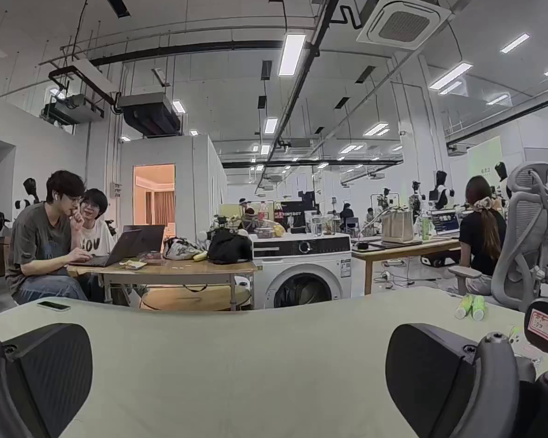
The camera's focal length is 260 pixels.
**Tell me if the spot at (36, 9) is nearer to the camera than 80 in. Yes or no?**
no

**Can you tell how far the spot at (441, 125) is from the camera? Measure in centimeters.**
598.1 cm

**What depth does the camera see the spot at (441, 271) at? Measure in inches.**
135.9 in

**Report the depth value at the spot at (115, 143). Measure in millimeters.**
5573 mm

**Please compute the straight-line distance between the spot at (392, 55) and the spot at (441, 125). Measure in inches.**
92.3 in

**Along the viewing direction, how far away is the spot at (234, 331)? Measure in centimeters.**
90.7 cm

